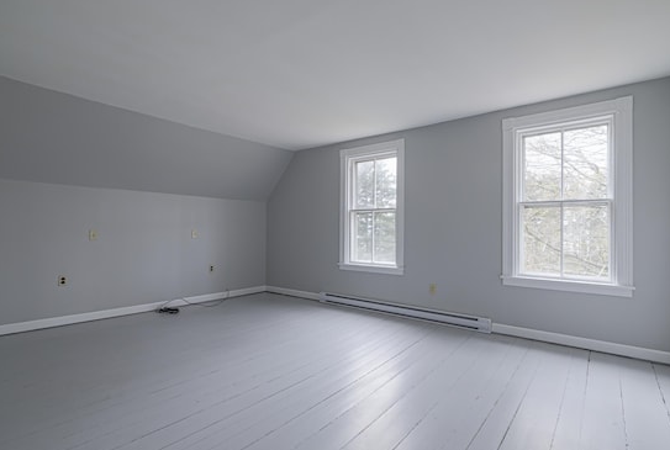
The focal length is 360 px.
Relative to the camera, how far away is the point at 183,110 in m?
4.02

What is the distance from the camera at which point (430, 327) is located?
13.3 feet

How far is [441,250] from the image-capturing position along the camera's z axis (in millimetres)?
4270

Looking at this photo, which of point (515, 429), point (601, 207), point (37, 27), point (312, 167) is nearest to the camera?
point (515, 429)

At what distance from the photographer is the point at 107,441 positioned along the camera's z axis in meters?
1.95

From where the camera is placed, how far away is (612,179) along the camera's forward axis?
318 centimetres

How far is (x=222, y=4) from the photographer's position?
2.10 metres

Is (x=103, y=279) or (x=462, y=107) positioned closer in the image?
(x=462, y=107)

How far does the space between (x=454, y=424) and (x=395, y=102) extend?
9.51 ft

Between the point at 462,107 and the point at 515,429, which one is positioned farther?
the point at 462,107

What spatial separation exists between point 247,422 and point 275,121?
129 inches

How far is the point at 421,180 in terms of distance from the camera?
447cm

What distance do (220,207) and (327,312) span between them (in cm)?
252

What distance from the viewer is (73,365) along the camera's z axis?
303 cm

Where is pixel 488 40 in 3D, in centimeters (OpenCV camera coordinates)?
(104, -126, 241)

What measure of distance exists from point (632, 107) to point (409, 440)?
10.9ft

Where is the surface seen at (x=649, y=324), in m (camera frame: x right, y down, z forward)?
(2.71, 0.86, 2.96)

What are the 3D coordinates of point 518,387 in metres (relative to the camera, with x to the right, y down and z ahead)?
(1.33, 1.18, 2.52)

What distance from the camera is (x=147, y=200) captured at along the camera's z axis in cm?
508

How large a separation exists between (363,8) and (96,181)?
13.1 ft

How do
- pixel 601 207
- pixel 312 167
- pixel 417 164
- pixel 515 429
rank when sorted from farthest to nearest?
pixel 312 167, pixel 417 164, pixel 601 207, pixel 515 429

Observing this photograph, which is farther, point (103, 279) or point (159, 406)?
point (103, 279)

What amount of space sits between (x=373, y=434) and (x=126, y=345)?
271cm
